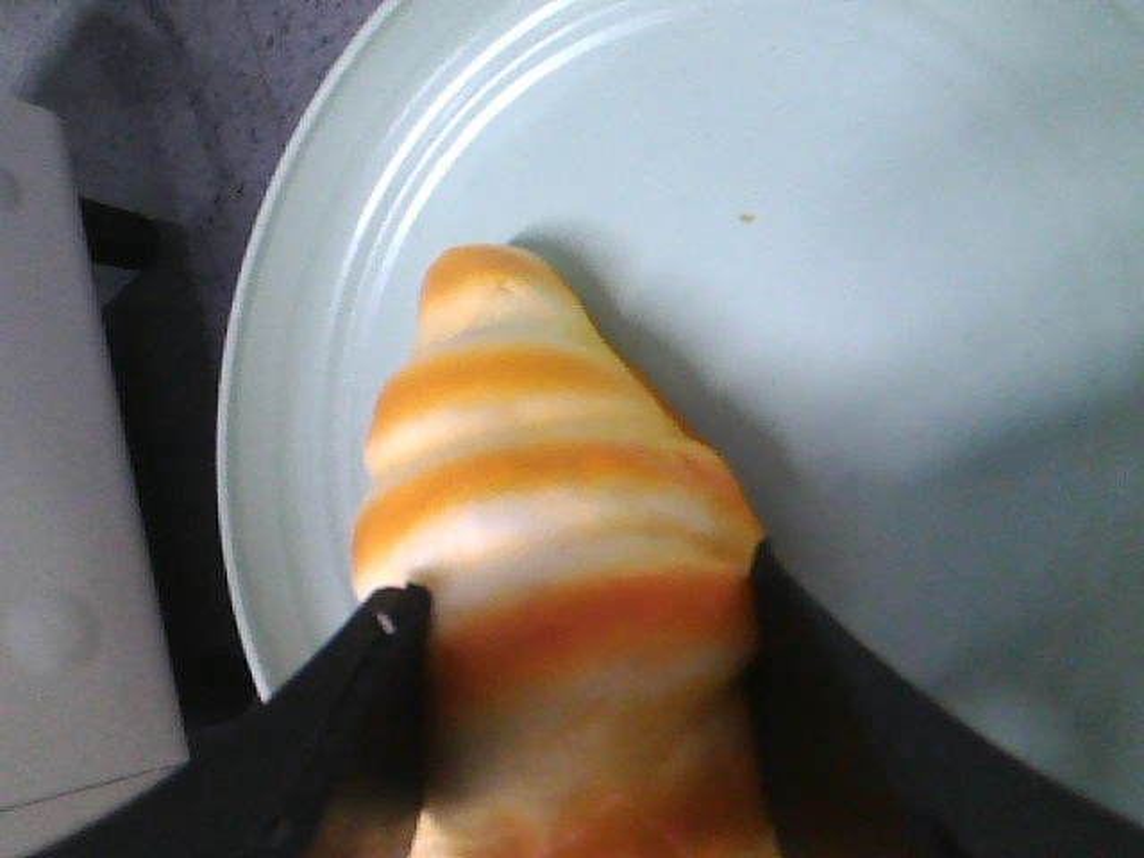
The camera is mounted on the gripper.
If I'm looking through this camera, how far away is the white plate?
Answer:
Close to 15 cm.
